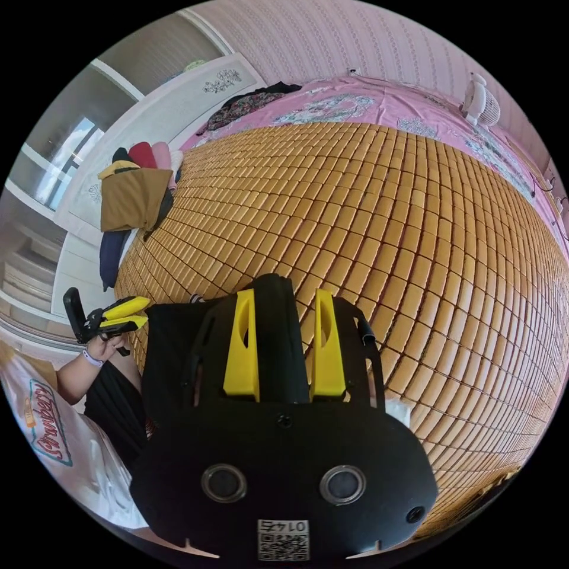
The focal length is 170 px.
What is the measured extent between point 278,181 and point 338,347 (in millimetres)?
299

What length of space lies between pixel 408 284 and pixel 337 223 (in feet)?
0.386

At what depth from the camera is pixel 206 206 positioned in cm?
32.5

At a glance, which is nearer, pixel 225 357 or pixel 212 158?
pixel 225 357

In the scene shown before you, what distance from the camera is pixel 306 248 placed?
212 mm

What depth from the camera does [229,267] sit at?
248 millimetres

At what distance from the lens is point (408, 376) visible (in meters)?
0.128

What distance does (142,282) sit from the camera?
1.147ft

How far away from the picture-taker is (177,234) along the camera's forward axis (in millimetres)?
336

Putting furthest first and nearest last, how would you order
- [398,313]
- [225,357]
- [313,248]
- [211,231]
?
[211,231] > [313,248] > [398,313] > [225,357]

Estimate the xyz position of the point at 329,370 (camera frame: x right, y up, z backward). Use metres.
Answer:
(0.019, -0.034, -0.064)

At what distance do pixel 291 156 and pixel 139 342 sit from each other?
1.743 ft

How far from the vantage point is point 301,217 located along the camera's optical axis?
0.228m

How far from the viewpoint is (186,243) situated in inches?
12.16

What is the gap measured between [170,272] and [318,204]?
311 mm

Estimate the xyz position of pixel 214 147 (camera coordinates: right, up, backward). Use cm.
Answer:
(-27.7, 55.3, -47.0)

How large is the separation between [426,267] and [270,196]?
0.259 m

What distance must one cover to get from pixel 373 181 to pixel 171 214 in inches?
20.03

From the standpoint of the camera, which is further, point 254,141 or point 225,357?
point 254,141

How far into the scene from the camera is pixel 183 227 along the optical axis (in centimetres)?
33.5

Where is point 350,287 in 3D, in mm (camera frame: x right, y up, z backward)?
(73, 3, -178)

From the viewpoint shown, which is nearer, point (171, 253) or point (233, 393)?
point (233, 393)

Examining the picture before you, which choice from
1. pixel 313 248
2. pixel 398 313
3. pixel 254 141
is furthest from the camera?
pixel 254 141
